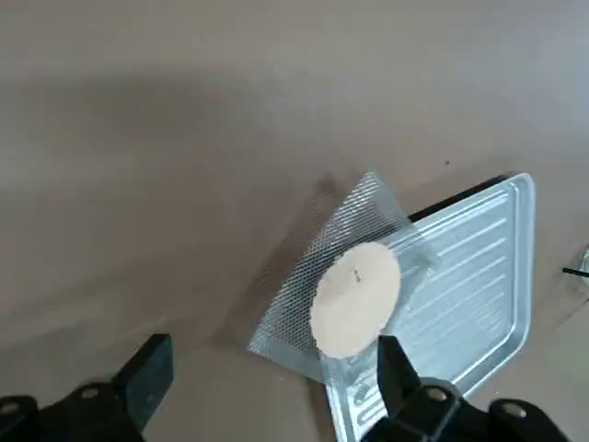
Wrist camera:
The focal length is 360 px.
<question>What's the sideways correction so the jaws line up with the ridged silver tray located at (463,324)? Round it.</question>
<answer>16 cm to the right.</answer>
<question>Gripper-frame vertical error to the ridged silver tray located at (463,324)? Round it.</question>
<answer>7 cm down.</answer>
